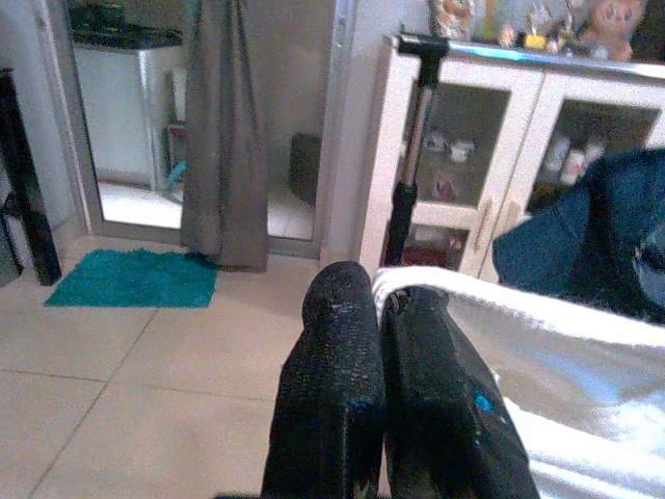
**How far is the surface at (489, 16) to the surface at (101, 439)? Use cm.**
142.0 centimeters

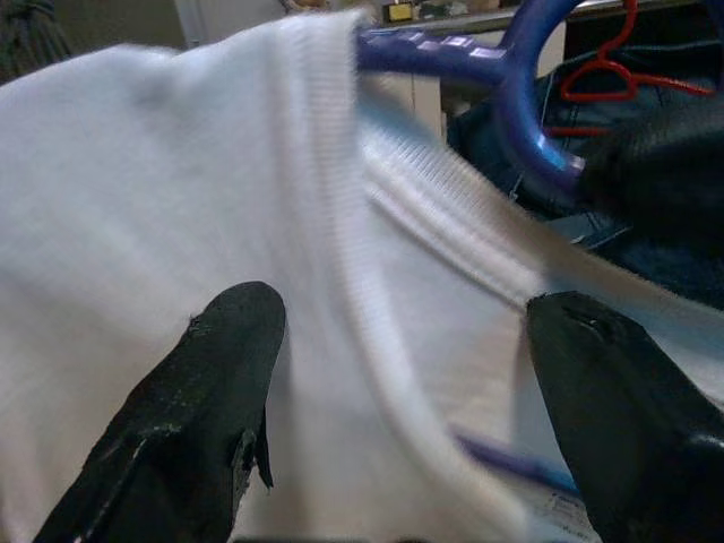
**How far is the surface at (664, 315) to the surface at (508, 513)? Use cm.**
5.8 centimeters

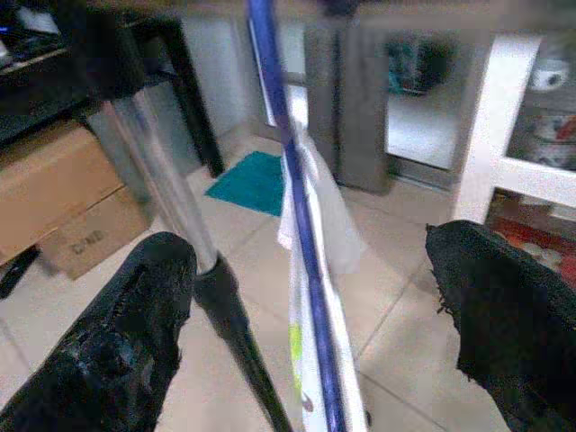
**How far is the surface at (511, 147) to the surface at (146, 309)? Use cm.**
73.8 centimeters

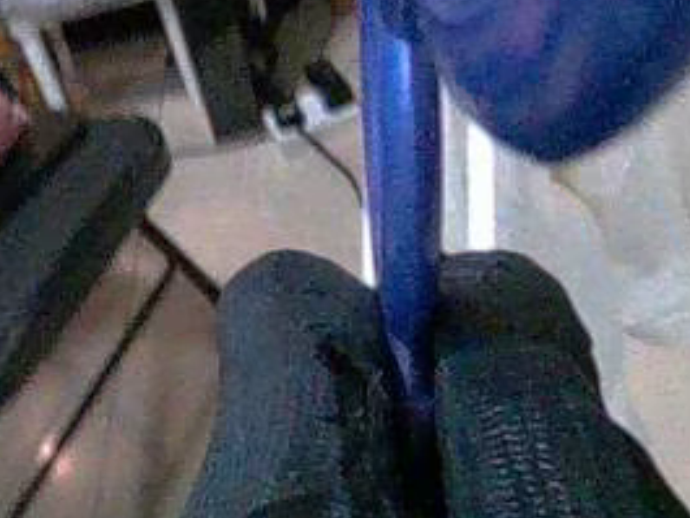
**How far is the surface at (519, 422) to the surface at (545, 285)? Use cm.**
2.8 centimeters

